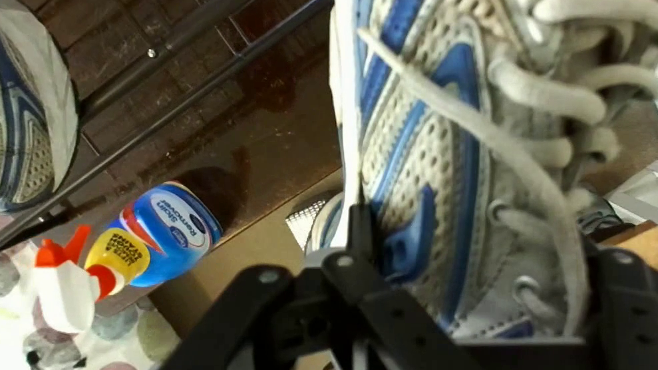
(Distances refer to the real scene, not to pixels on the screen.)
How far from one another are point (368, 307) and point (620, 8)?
3.29 inches

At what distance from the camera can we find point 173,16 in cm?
63.9

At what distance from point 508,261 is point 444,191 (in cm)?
2.6

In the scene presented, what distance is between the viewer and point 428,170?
0.417 feet

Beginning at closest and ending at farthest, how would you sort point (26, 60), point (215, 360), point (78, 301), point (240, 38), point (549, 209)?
point (215, 360) < point (549, 209) < point (26, 60) < point (78, 301) < point (240, 38)

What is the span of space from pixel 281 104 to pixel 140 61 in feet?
1.048

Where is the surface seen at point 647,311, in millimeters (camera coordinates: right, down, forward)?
(62, 25, 92)

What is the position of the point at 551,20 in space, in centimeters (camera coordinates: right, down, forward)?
(4.8, -3.6, 10.2)

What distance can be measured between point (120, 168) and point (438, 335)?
26.76 inches

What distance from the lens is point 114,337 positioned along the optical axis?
1.311m

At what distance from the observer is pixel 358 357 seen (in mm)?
107

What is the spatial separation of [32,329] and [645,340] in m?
1.456

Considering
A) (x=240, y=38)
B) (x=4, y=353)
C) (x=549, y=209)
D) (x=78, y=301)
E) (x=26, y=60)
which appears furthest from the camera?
(x=4, y=353)

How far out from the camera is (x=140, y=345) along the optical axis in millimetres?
1332

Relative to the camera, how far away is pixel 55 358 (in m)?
1.275

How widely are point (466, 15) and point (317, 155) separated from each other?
1.773ft

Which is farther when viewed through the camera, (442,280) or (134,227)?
(134,227)

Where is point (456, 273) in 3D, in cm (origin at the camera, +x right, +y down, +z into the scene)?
(3.5, 2.5, 13.3)

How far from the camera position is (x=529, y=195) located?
0.120 meters

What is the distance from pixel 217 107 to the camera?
0.654m

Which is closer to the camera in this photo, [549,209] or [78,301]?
[549,209]

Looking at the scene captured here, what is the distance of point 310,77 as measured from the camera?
0.629 meters

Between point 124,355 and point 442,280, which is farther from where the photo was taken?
point 124,355
